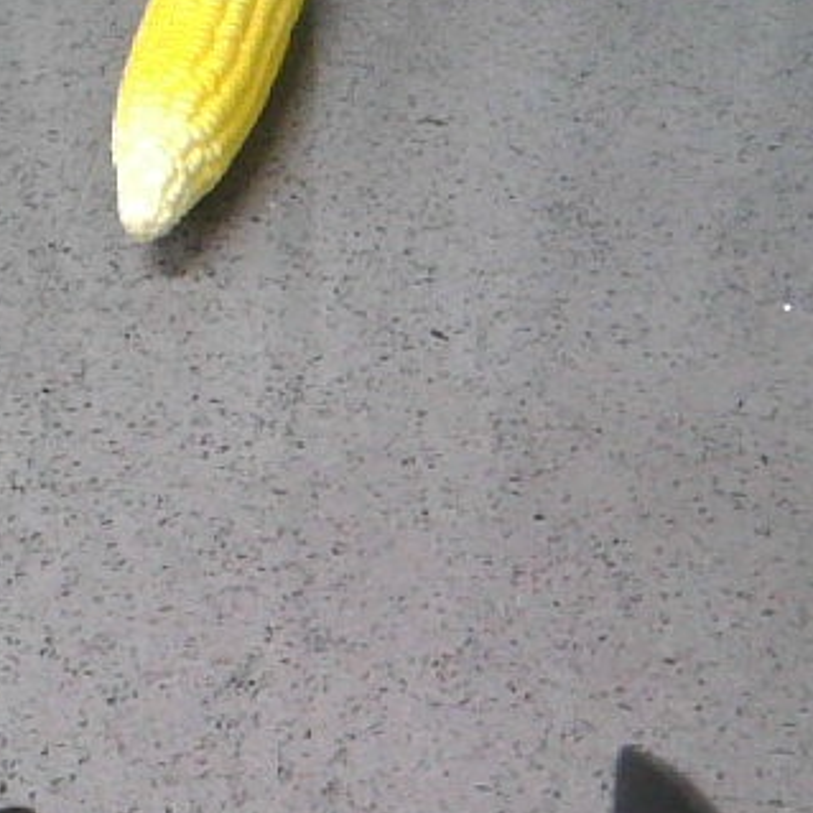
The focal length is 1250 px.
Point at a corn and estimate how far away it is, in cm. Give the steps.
Location: (215, 29)
Endpoints: (124, 66), (259, 114)
Span in pixels = √((259 - 124)² + (114 - 66)²) = 143 px
True span ≈ 4.4 cm
Distance from the camera = focal length × true span / span in pixels = 1250 × 4.4 / 143 = 38.5 cm
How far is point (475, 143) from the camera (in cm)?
43.4
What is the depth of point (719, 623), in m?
0.310
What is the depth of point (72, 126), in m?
0.440
